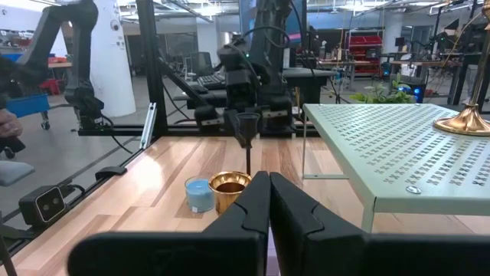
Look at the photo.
In the left-right direction, the gold holder at 467,123 is displaced from the claw by 10 inches to the right.
Along where the gripper points, the separation between its tips and the gold holder at 467,123 is 7 inches.
